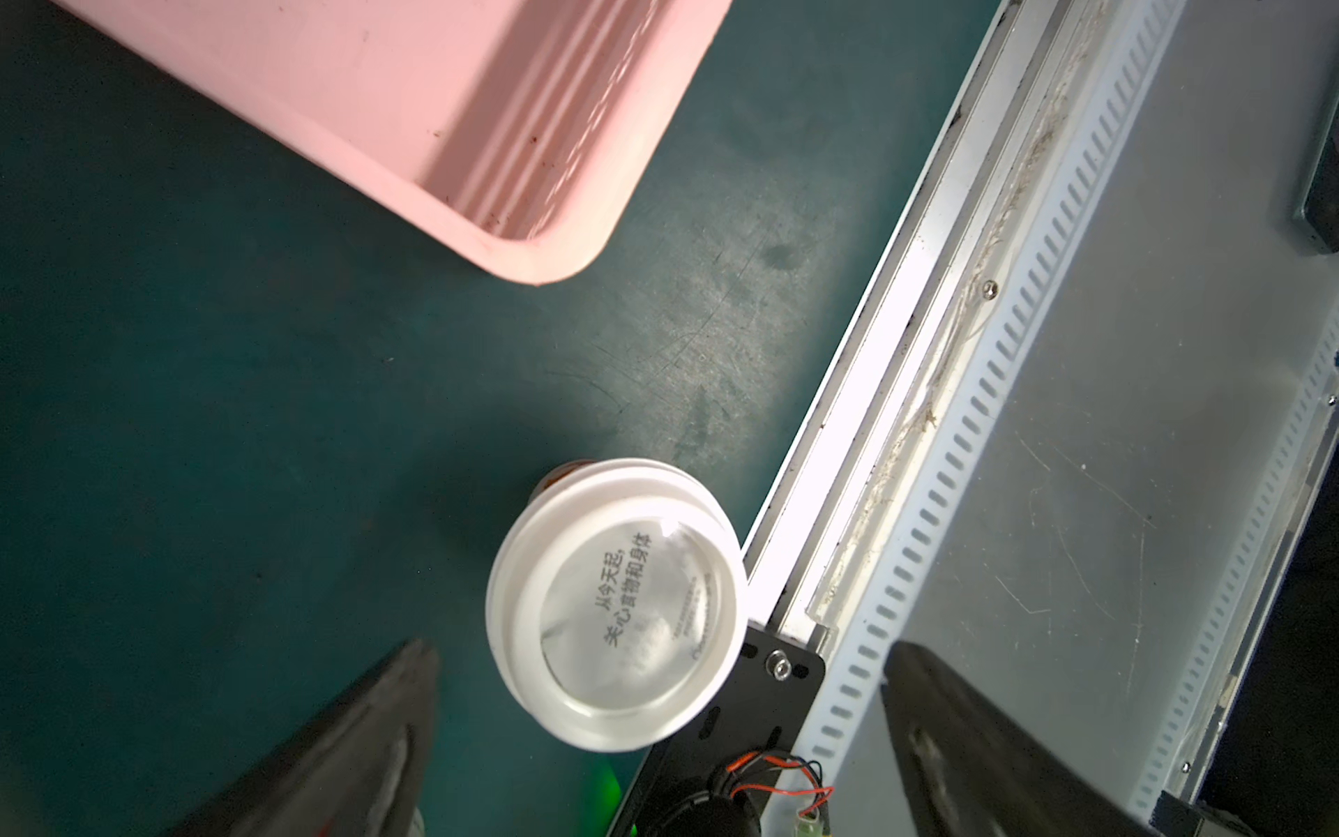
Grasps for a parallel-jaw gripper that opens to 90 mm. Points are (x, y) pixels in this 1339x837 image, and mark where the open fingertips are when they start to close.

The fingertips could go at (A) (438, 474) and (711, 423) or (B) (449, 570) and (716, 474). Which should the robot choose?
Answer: B

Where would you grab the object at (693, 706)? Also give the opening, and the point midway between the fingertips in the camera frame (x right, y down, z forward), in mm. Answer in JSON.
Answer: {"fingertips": [[470, 647], [724, 483]], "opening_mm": 90, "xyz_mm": [-18, 45, 148]}

